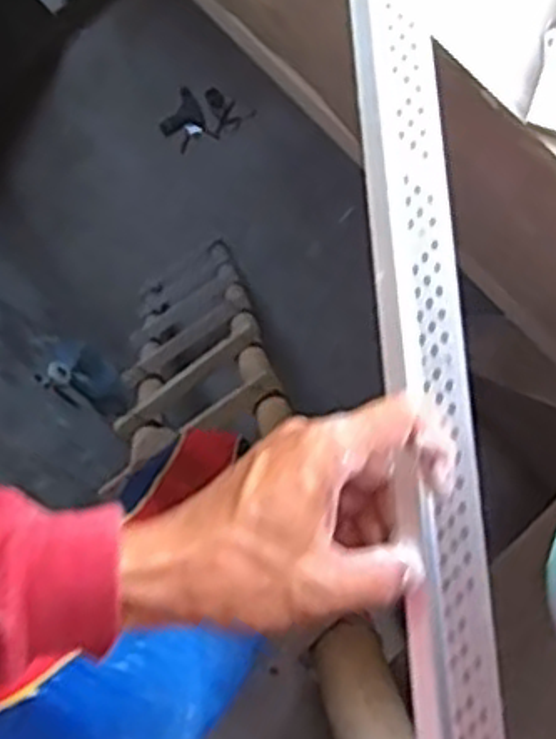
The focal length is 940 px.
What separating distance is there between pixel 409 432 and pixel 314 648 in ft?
1.972

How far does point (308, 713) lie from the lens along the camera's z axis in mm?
949

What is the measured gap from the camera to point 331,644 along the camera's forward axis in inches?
36.42

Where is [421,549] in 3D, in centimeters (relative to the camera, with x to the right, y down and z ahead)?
(6.5, 7.8, 44.0)

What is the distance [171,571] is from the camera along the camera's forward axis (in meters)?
0.383

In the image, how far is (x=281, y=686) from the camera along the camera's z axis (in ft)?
3.150

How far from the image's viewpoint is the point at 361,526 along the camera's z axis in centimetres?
44.9

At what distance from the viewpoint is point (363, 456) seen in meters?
0.398

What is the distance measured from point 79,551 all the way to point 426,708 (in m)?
0.170

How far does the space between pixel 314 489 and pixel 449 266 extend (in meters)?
0.126

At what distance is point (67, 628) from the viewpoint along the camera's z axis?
0.387 meters

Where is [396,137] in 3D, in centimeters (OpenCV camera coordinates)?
(5.7, -11.2, 44.2)

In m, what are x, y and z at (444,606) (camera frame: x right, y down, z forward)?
(0.075, 0.102, 0.443)

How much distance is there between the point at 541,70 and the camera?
1.544 ft

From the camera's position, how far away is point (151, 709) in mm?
580
